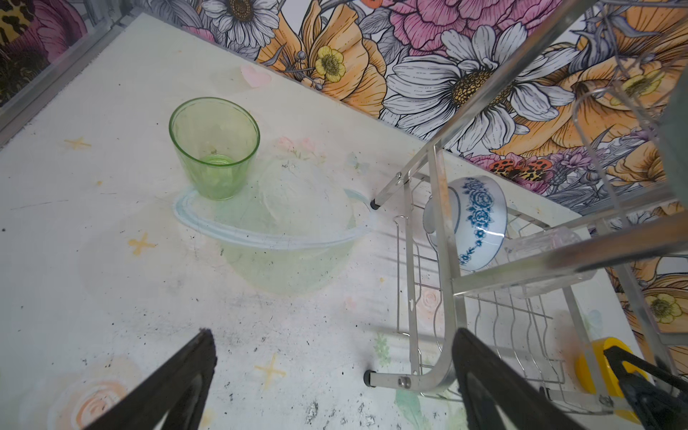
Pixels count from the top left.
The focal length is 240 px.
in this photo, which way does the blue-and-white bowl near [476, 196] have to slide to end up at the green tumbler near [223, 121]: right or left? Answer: left
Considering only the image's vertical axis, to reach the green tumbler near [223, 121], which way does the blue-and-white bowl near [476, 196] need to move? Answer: up
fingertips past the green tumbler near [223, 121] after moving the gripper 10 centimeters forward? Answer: No
